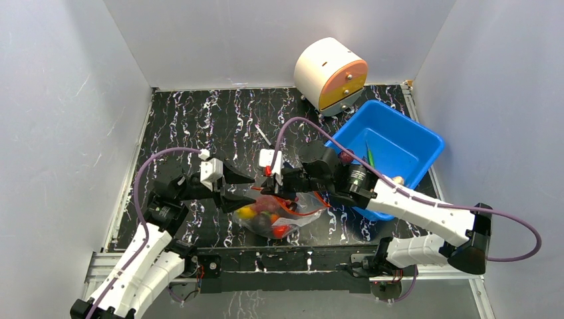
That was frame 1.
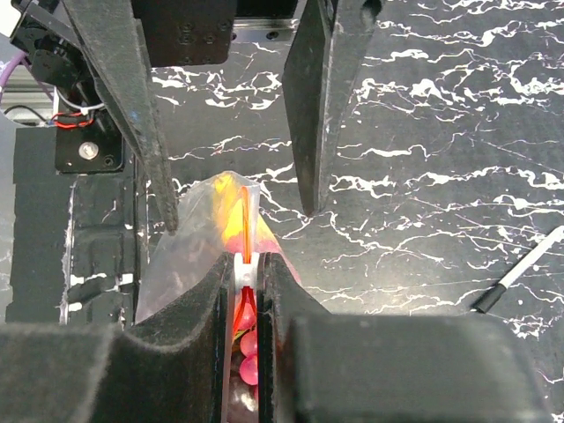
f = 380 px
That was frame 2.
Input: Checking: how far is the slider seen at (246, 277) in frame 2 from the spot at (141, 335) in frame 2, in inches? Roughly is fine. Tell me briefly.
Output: About 3 in, straight-line.
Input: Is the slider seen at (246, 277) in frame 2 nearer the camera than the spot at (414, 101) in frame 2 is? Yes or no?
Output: yes
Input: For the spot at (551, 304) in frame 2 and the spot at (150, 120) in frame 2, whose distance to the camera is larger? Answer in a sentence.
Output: The spot at (551, 304) in frame 2 sits farther back.
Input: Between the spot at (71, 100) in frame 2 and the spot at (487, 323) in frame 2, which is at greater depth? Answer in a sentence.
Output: The spot at (71, 100) in frame 2 lies farther out.
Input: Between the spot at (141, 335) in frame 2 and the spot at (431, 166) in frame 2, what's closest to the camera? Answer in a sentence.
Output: The spot at (141, 335) in frame 2 is closer to the camera.
